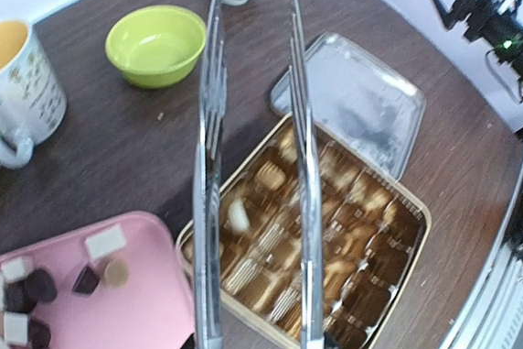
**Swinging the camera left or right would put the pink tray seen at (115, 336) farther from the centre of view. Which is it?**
right

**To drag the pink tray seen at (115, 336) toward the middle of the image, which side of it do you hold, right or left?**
right

